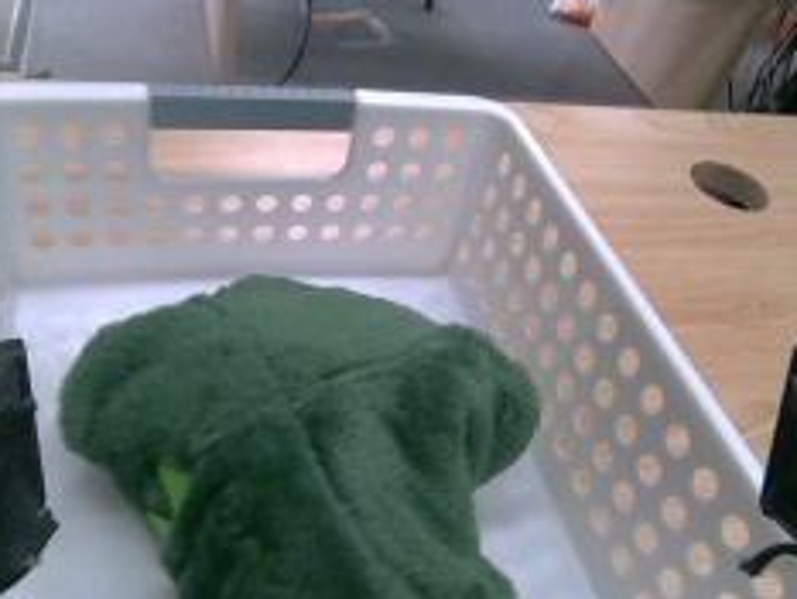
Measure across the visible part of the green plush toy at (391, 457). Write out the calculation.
Real size ≈ 12.5 cm
Edges: (162, 548), (538, 400)
Apparent size = √((538 - 162)² + (548 - 400)²) = 404 px
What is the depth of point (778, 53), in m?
1.626
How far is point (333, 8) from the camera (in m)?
2.030
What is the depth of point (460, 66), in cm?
192.3
